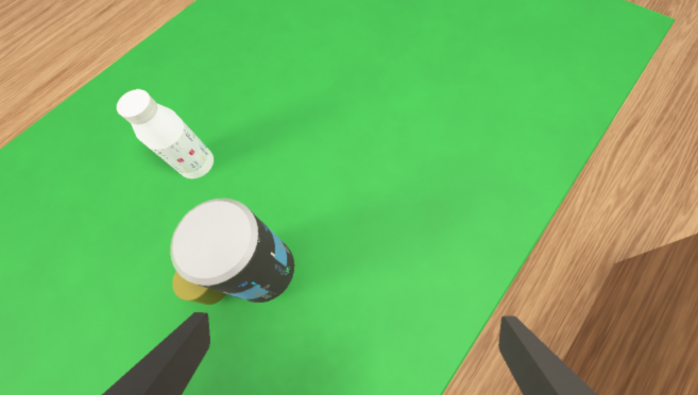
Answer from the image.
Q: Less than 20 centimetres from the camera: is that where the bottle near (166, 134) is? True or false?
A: False
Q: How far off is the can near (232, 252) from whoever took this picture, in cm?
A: 26 centimetres
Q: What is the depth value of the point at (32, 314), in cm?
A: 39 centimetres
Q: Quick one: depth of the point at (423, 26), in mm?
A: 486 millimetres
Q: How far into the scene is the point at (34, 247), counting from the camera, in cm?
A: 42 centimetres
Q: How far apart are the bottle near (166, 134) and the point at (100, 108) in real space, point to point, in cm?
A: 21 centimetres
